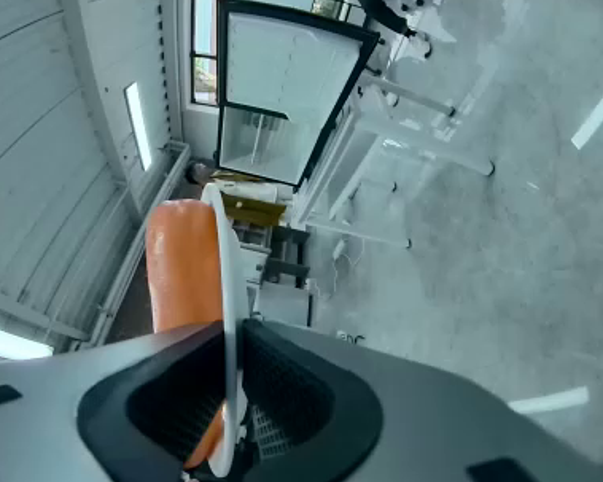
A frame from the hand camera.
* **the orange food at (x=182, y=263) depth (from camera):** 0.11 m
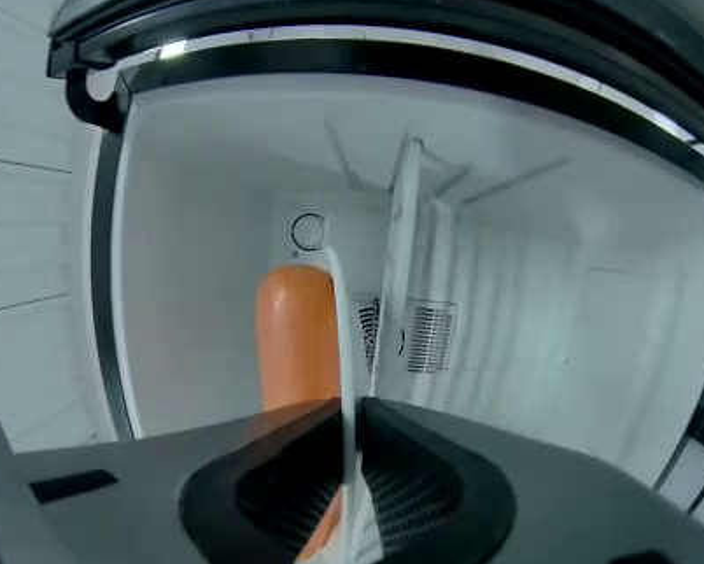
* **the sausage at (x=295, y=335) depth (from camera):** 0.12 m
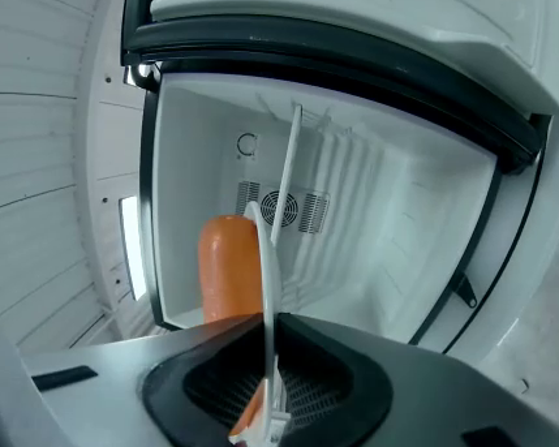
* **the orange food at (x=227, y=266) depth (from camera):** 0.12 m
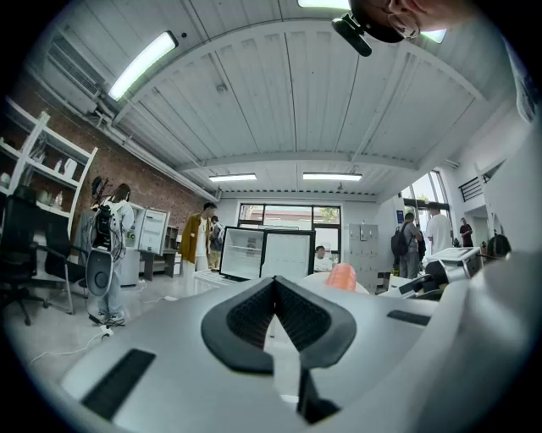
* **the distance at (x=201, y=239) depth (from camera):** 1.93 m
